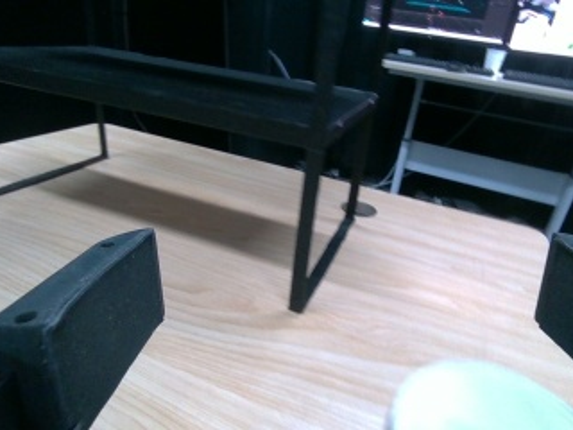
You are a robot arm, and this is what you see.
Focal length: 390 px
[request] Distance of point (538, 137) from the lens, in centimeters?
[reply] about 162.8 centimeters
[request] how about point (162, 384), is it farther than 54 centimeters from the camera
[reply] no
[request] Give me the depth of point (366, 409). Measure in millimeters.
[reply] about 258 millimeters
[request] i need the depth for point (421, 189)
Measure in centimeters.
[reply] about 204.5 centimeters
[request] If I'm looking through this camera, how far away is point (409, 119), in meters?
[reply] about 1.798 meters
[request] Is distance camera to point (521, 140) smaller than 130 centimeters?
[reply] no
